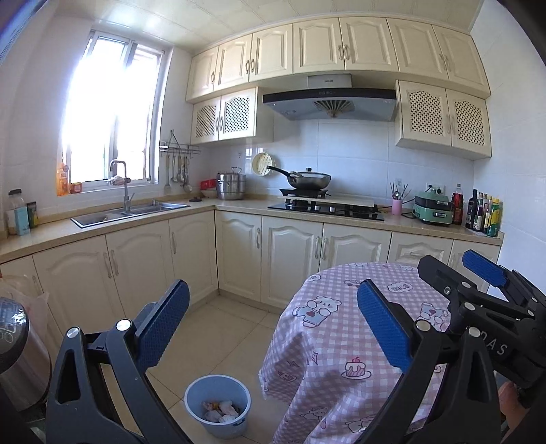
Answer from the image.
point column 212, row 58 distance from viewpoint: 149.8 cm
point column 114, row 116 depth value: 117.5 cm
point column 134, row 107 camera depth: 138.1 cm
